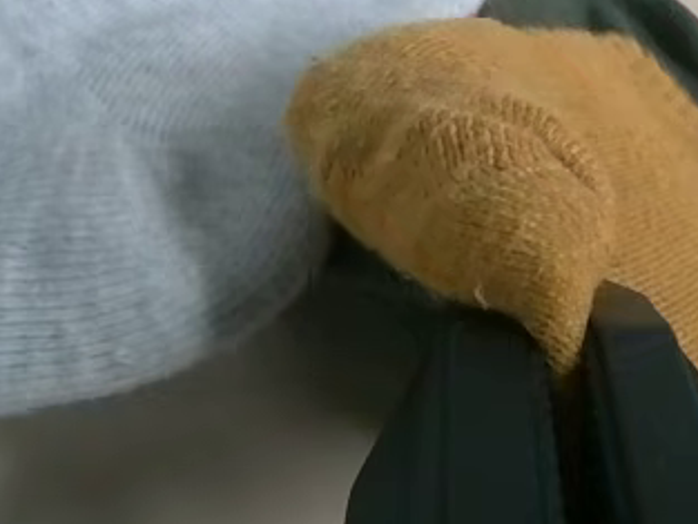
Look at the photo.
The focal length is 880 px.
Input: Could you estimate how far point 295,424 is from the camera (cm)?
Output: 12.4 centimeters
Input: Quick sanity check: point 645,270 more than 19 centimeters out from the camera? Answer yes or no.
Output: No
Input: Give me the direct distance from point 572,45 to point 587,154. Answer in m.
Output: 0.080 meters
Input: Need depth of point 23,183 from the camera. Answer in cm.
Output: 11.2 centimeters
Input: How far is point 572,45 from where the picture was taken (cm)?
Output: 16.5 centimeters
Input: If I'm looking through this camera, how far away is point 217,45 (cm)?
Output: 14.1 centimeters
